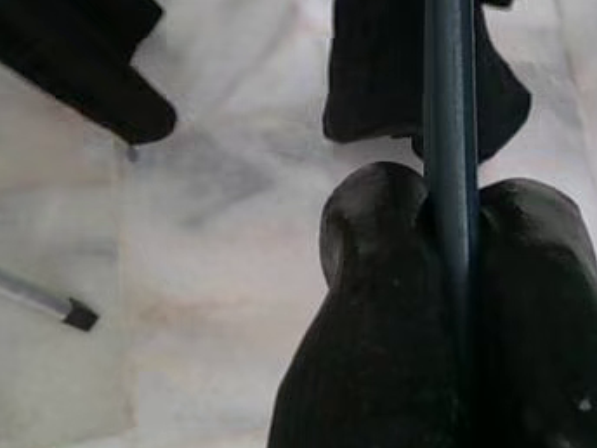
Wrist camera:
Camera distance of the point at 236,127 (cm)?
84.7 centimetres
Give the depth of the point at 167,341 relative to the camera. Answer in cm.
81.8 centimetres
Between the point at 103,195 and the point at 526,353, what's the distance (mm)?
843 millimetres
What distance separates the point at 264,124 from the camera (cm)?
84.2 centimetres
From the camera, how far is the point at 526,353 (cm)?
6.1 centimetres
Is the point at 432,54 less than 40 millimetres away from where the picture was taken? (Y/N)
N
